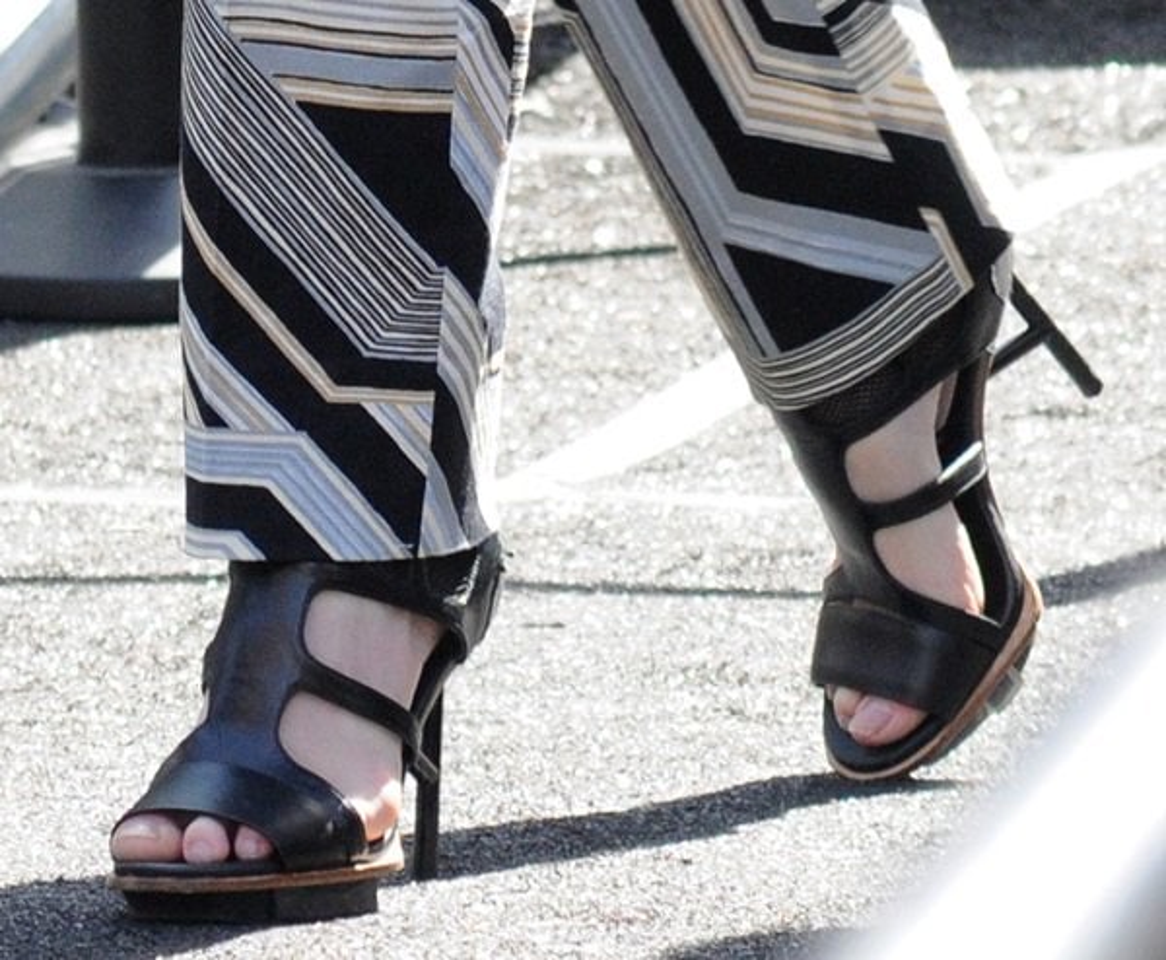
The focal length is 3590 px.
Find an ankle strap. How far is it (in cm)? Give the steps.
Pixel: (931, 492)
Edge pixels: (869, 527), (986, 459)
Size in pixels = √((986 - 869)² + (527 - 459)²) = 135 px
Physical size ≈ 7.9 cm
Depth = focal length · physical size / size in pixels = 3590 · 7.9 / 135 = 210.1 cm
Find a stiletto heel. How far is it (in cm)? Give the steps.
Pixel: (284, 788)
Edge pixels: (195, 920), (494, 539)
Size in pixels = √((494 - 195)² + (920 - 539)²) = 484 px
Physical size ≈ 25.4 cm
Depth = focal length · physical size / size in pixels = 3590 · 25.4 / 484 = 188.4 cm
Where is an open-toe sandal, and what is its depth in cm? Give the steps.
Pixel: (867, 591)
Edge pixels: (910, 770), (929, 327)
Size in pixels = √((929 - 910)² + (770 - 327)²) = 443 px
Physical size ≈ 25.7 cm
Depth = focal length · physical size / size in pixels = 3590 · 25.7 / 443 = 208.3 cm
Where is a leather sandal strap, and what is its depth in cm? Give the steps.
Pixel: (261, 809)
Edge pixels: (158, 776), (366, 844)
Size in pixels = √((366 - 158)² + (844 - 776)²) = 219 px
Physical size ≈ 11.3 cm
Depth = focal length · physical size / size in pixels = 3590 · 11.3 / 219 = 185.2 cm
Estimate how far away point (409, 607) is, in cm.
191.3
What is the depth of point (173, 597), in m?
2.529
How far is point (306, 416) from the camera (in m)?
1.898
